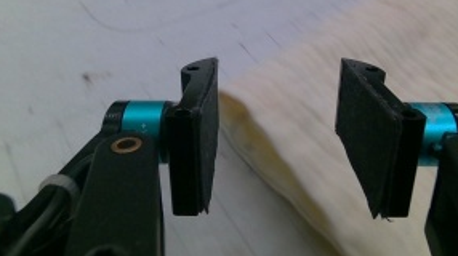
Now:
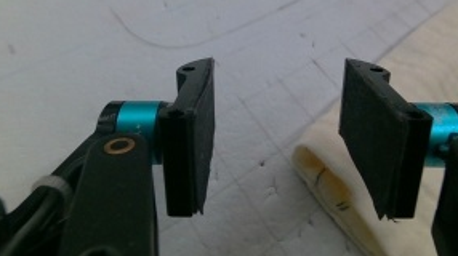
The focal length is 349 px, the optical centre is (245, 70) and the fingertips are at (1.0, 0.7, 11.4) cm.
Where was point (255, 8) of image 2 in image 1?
[198, 5]
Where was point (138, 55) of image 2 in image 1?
[99, 35]
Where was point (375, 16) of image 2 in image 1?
[296, 14]
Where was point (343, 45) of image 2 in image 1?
[267, 34]
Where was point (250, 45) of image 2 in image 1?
[191, 31]
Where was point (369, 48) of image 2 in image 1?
[288, 38]
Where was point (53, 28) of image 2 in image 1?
[32, 13]
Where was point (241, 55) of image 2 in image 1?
[182, 37]
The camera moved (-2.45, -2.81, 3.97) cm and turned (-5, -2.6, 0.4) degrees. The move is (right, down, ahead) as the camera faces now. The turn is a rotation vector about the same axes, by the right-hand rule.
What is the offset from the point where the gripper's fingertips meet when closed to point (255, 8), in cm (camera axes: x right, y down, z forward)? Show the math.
Match in image 1: (198, 5)
Lens distortion: small
Corrected for the turn = (198, 5) rotated by (5, 2.6, -0.4) degrees = (213, -26)
Parallax in x = 213 - 255 = -42 px
Pixels from centre = 213 - 245 = -32 px
Depth = (focal length · move right - pixels from centre · move ahead) / parallax = (349 · (-2.45) - (-32) · 3.97) / (-42) = (-855.05 - (-127.04)) / (-42) = -728.01 / (-42) = 17.3 cm
Right of the camera = (x - centre x) · depth / focal length = (255 - 245) · 17.3 / 349 = 0.5 cm
Down from the camera = (y - centre y) · depth / focal length = (8 - 70) · 17.3 / 349 = -3.1 cm
From the fingertips = (right, down, depth) - fingertips = (0.5, -3.1, 17.3) - (1.0, 0.7, 11.4) = (-0.5, -3.8, 5.9) cm
Between the fingers? no
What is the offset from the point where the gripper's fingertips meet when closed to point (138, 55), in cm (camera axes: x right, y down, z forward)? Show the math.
Match in image 1: (99, 35)
Lens distortion: small
Corrected for the turn = (99, 35) rotated by (5, 2.6, -0.4) degrees = (115, 6)
Parallax in y = 6 - 55 = -49 px
Pixels from centre = 6 - 70 = -64 px
Depth = (focal length · move down - pixels from centre · move ahead) / parallax = (349 · (-2.81) - (-64) · 3.97) / (-49) = (-980.69 - (-254.08)) / (-49) = -726.61 / (-49) = 14.8 cm
Right of the camera = (x - centre x) · depth / focal length = (138 - 245) · 14.8 / 349 = -4.5 cm
Down from the camera = (y - centre y) · depth / focal length = (55 - 70) · 14.8 / 349 = -0.6 cm
From the fingertips = (right, down, depth) - fingertips = (-4.5, -0.6, 14.8) - (1.0, 0.7, 11.4) = (-5.5, -1.3, 3.4) cm
Between the fingers? no
